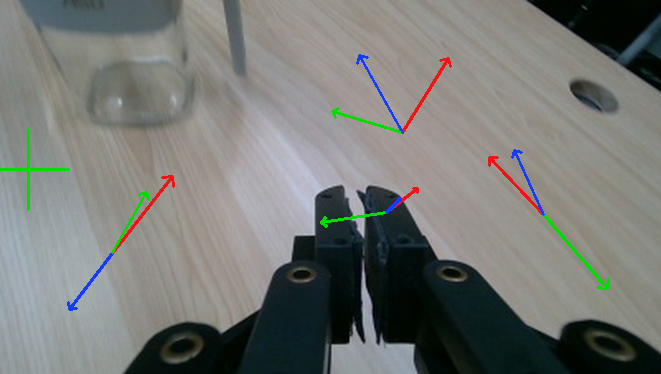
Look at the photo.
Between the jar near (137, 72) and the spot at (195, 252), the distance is 11.7cm.
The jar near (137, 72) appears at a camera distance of 21.6cm.
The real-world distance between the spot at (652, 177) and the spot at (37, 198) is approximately 44.6cm.
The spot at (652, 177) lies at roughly 30.1cm from the camera.
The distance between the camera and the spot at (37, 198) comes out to 19.8cm.
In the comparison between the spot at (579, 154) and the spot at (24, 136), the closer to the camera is the spot at (24, 136).
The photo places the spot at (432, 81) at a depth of 32.4cm.
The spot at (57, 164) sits 21.2cm from the camera.
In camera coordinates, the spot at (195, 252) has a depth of 19.4cm.
